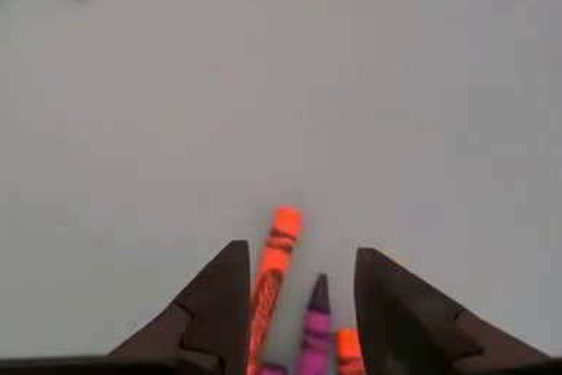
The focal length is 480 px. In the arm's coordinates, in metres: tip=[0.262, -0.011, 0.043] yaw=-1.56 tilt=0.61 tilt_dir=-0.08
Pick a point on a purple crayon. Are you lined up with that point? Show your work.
Purple crayon: pixel (317, 330)
Where the gripper would land, going straight down: (284, 282)
Error right in the picture ~ 0.011 m
Error up in the picture ~ -0.015 m
Picture right, in the arm's axes = (cos(yaw), sin(yaw)) = (cos(-1.56), sin(-1.56)) = (0.011, -1.000)
Picture up, in the arm's axes = (-sin(yaw), cos(yaw)) = (1.000, 0.011)
Move = error right * picture right + error up * picture up = 0.011 * (0.011, -1.000) + (-0.015) * (1.000, 0.011) = (-0.015, -0.011) m
New position = tip + move = (0.262, -0.011) + (-0.015, -0.011) = (0.247, -0.022) m
Length of the move = sqrt((-0.015)**2 + (-0.011)**2) = 0.019 m
Lined up (within 0.02 m)? 0.019 < 0.02, so yes
